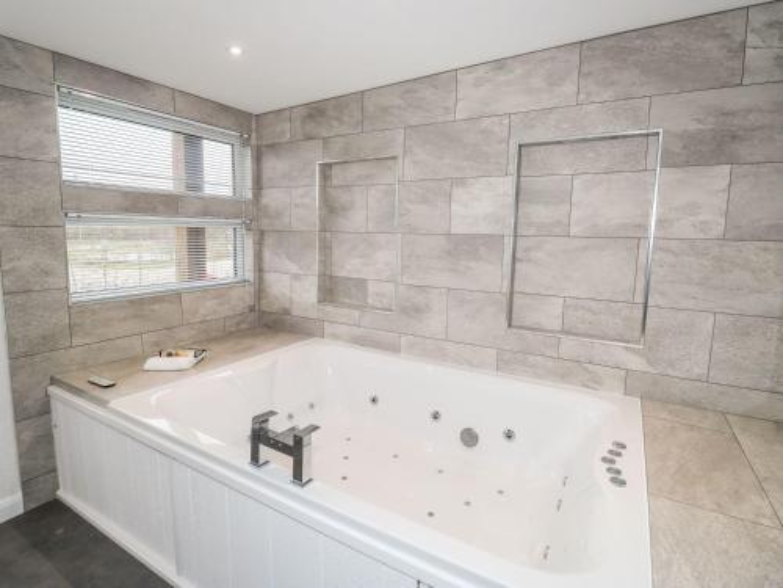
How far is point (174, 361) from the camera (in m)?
2.316
